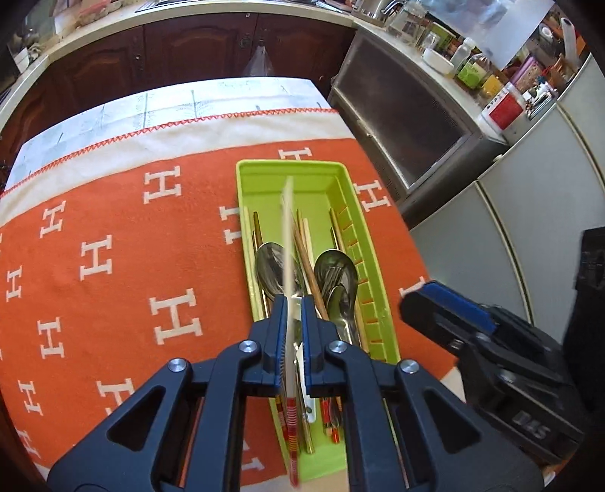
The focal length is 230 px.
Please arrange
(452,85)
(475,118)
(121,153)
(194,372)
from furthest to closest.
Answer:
(452,85), (475,118), (121,153), (194,372)

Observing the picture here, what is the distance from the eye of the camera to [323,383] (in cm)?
6.6

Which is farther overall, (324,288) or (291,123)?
(291,123)

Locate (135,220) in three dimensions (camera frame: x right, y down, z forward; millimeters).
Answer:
(-184, -19, 218)

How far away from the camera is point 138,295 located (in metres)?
0.19

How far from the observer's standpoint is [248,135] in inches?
12.12

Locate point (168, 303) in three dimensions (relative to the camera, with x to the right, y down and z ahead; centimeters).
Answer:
(-12.7, 6.4, 19.7)

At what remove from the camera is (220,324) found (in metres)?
0.20

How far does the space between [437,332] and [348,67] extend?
3.299ft

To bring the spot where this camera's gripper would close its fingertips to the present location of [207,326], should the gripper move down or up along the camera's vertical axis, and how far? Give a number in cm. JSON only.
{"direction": "down", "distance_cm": 4.9}

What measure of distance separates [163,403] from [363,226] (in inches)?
8.82

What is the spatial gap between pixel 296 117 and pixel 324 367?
37.1 centimetres

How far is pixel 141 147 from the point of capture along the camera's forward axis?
25.7cm

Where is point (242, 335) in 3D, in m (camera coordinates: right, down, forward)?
(-0.052, 0.093, 0.204)

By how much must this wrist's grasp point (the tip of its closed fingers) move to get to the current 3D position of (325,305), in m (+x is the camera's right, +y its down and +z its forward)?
(0.027, 0.030, 0.088)

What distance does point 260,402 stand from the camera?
0.589ft

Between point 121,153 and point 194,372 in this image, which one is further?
point 121,153

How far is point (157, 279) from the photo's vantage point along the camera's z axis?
0.20 metres

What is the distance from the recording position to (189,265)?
218mm

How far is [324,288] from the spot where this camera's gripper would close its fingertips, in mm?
97

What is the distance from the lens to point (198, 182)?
10.13 inches

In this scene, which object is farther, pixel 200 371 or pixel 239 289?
pixel 239 289

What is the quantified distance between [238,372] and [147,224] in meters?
0.22

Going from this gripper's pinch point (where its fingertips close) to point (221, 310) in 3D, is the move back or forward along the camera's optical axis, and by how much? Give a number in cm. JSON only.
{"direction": "forward", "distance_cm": 7.8}

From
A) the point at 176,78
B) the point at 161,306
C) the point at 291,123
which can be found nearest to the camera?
the point at 161,306

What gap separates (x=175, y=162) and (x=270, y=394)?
0.29 meters

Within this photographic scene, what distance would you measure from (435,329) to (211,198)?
249 mm
